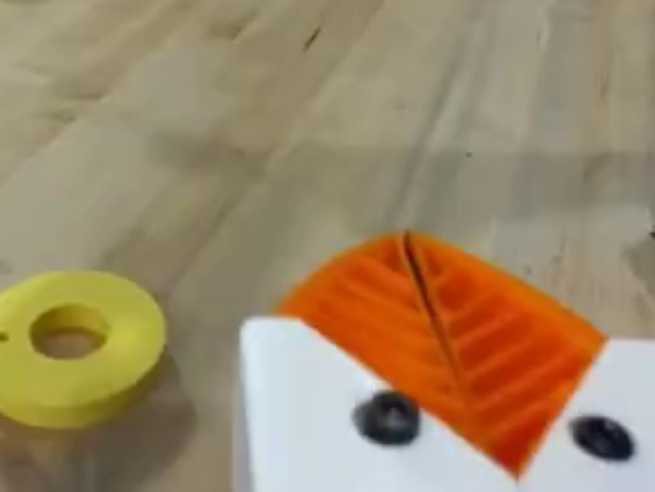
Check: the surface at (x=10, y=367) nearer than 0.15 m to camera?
No

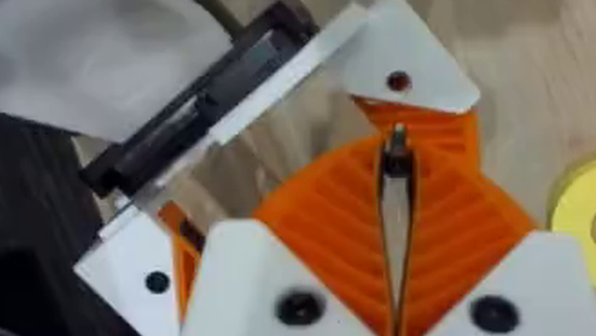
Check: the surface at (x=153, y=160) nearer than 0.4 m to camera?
Yes

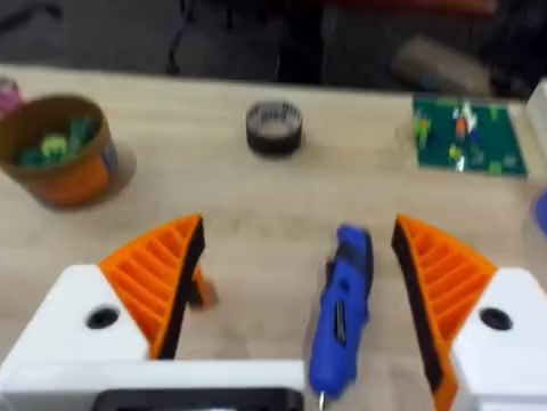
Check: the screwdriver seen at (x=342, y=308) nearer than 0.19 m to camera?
No

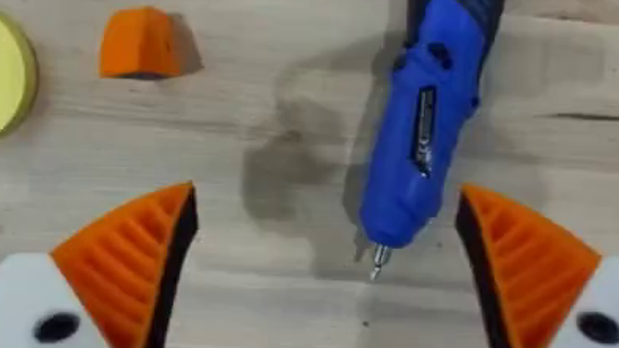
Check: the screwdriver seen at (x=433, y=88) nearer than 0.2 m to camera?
No

